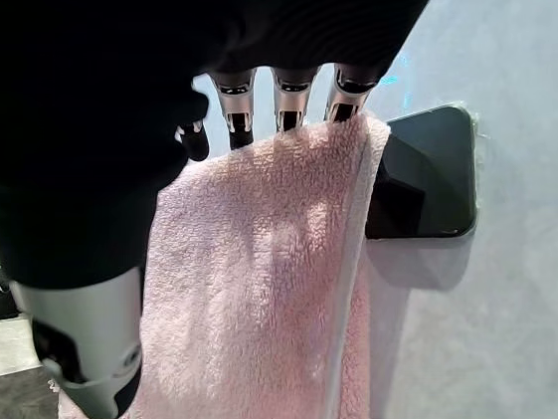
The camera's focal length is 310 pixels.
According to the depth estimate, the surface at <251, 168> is 165 mm from the camera.
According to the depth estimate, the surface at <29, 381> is 373 mm from the camera.
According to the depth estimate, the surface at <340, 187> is 147 mm from the camera.
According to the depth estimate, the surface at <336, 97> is 131 mm from the camera.
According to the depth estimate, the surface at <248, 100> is 132 mm from the camera.
